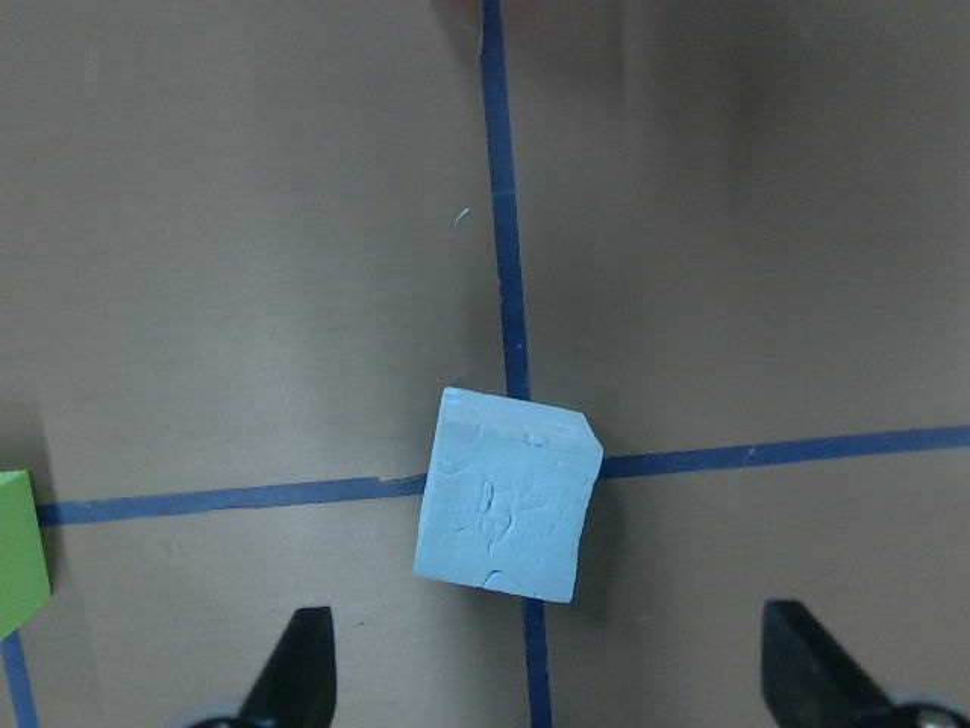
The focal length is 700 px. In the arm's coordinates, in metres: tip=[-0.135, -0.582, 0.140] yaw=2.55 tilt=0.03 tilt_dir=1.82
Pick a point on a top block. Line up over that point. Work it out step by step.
Top block: pixel (513, 469)
Where the gripper would land: (520, 495)
Offset right in the picture ≈ -0.002 m
Offset up in the picture ≈ 0.010 m
Picture right, in the arm's axes = (cos(yaw), sin(yaw)) = (cos(2.55), sin(2.55)) = (-0.830, 0.558)
Picture up, in the arm's axes = (-sin(yaw), cos(yaw)) = (-0.558, -0.830)
Move = offset right × picture right + offset up × picture up = -0.002 × (-0.830, 0.558) + 0.010 × (-0.558, -0.830) = (-0.004, -0.009) m
Goal = tip + move = (-0.135, -0.582) + (-0.004, -0.009) = (-0.139, -0.591) m
Length of the move = √((-0.004)² + (-0.009)²) = 0.010 m
Lined up before the move (within 0.02 m)? 0.010 < 0.02, so yes
